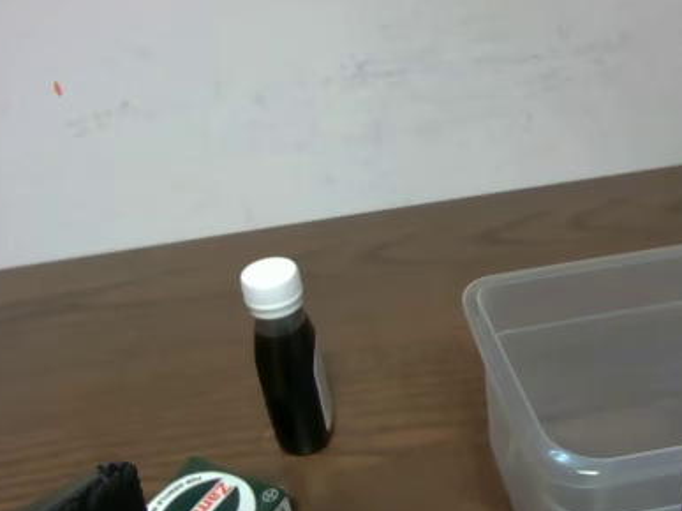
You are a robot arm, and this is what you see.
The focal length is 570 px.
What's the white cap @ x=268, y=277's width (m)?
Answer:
0.030
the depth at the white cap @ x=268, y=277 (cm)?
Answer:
29.8
